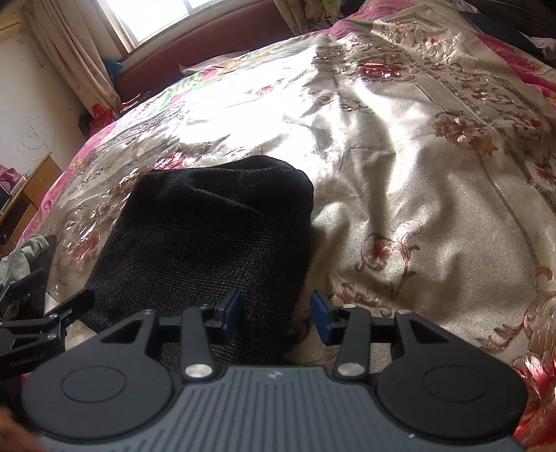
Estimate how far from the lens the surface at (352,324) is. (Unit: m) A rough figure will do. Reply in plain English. Maybe 0.08 metres.
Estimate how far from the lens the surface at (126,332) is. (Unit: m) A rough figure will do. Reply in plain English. Maybe 0.07 metres.
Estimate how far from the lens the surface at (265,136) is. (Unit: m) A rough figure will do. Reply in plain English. Maybe 0.38 metres.
